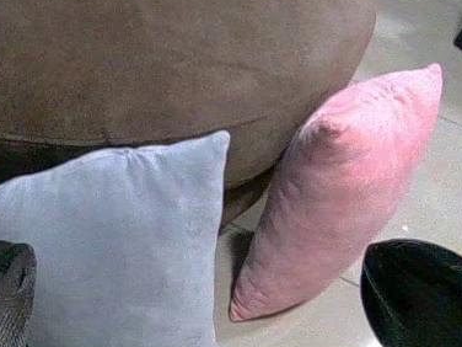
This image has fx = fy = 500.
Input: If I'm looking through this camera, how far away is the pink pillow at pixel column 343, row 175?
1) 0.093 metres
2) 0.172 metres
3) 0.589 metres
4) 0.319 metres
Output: 3)
